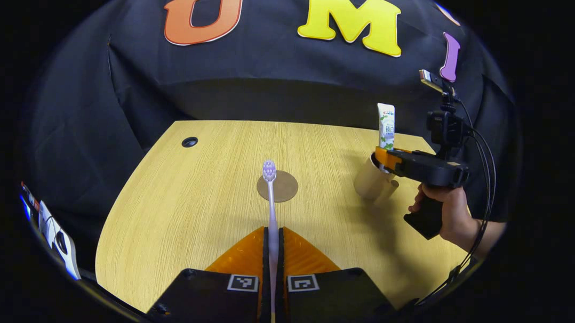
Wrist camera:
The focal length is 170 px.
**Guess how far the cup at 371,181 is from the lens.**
310 millimeters

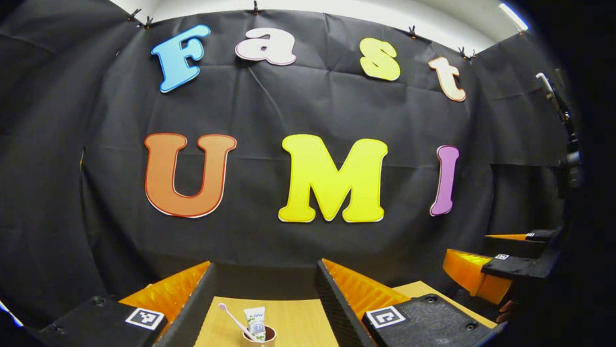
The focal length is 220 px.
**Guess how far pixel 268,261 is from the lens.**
609 millimeters

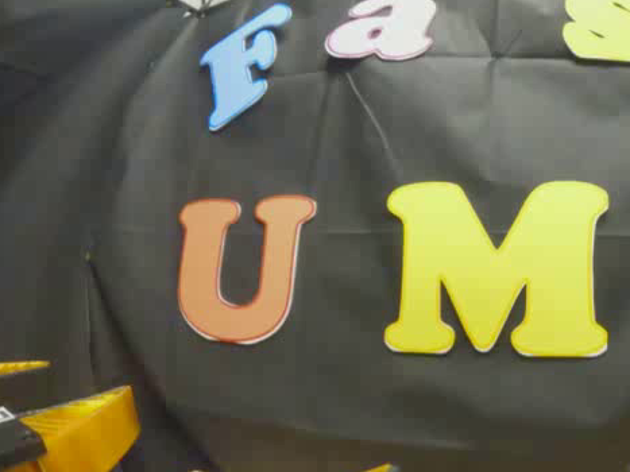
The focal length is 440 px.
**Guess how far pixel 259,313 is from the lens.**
786 millimeters

